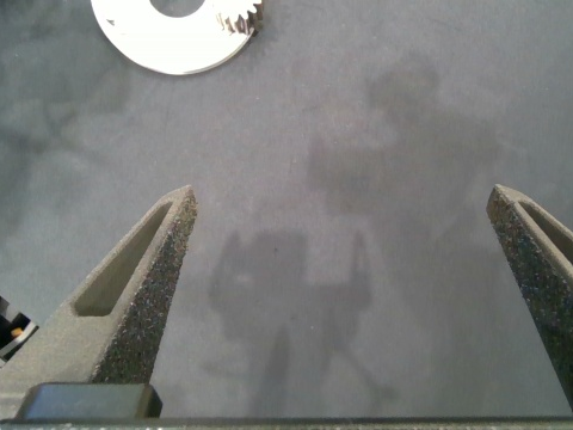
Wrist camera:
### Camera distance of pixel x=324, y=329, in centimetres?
approximately 31.9 cm

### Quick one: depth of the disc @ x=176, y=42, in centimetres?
approximately 31.8 cm

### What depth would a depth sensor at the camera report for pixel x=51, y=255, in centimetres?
approximately 32.0 cm

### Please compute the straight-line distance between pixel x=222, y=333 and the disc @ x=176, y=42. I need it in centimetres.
approximately 24.0 cm

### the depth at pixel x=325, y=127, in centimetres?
approximately 32.4 cm

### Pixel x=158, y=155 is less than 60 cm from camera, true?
yes

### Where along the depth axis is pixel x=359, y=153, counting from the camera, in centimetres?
approximately 32.4 cm

